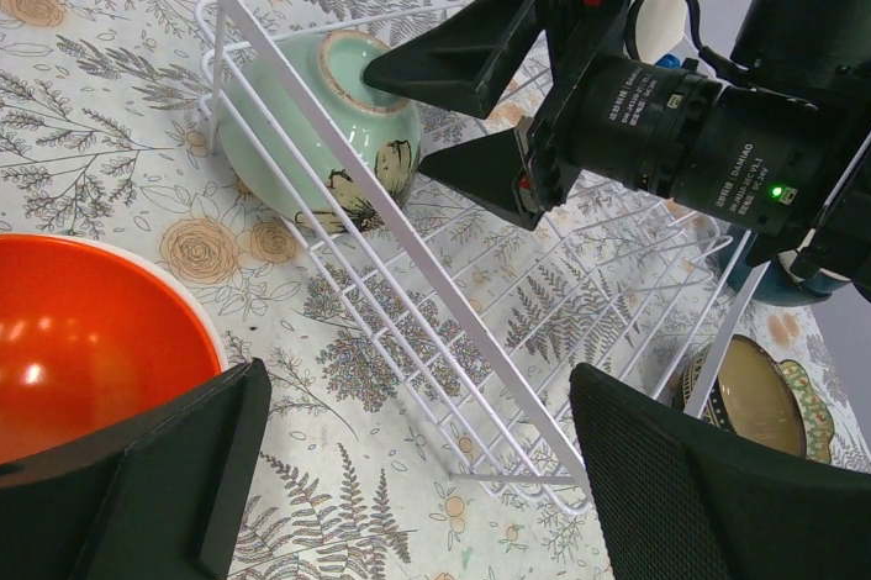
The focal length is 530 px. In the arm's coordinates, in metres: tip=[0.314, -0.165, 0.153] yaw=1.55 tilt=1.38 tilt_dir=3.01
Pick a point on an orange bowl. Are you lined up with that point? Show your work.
Orange bowl: pixel (22, 347)
Spot straight below the gripper: (265, 455)
Gap right in the picture ≈ -0.106 m
Gap up in the picture ≈ 0.025 m
Picture right, in the arm's axes = (cos(yaw), sin(yaw)) = (cos(1.55), sin(1.55)) = (0.021, 1.000)
Picture up, in the arm's axes = (-sin(yaw), cos(yaw)) = (-1.000, 0.021)
Move = gap right * picture right + gap up * picture up = -0.106 * (0.021, 1.000) + 0.025 * (-1.000, 0.021) = (-0.027, -0.105) m
Goal = tip + move = (0.314, -0.165) + (-0.027, -0.105) = (0.287, -0.270) m
Length of the move = sqrt((-0.027)^2 + (-0.105)^2) = 0.108 m
Lined up (within 0.02 m)? 0.108 >= 0.02, so no
